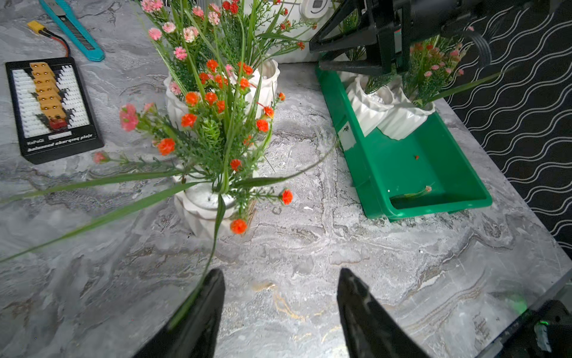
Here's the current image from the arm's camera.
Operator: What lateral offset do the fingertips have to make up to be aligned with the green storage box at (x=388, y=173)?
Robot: Right: 0.210 m
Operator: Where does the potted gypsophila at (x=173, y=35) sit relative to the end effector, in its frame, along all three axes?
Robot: Left: 0.094 m, then up: 0.107 m, then forward: 0.142 m
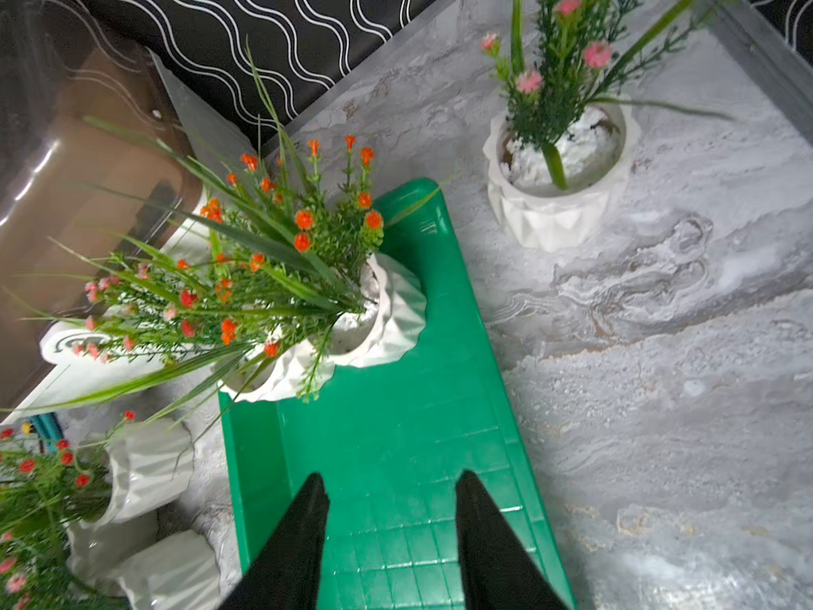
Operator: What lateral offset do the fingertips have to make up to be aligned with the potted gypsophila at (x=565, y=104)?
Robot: Right: 0.085 m
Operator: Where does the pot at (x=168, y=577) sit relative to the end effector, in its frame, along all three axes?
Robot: Left: 0.220 m, then down: 0.284 m, then forward: 0.119 m
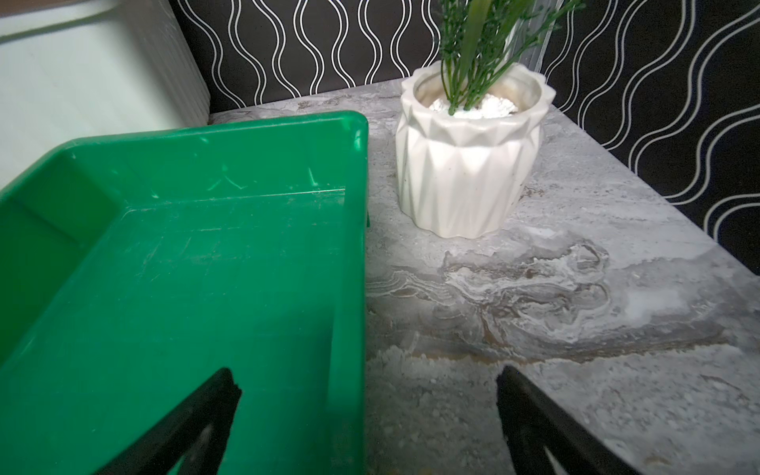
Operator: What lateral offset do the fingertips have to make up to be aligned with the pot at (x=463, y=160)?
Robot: Right: 0.051 m
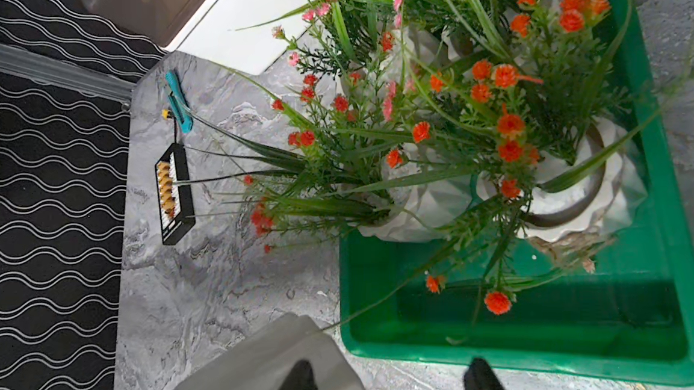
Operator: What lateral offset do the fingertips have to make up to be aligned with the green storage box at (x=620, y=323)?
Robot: Right: 0.149 m
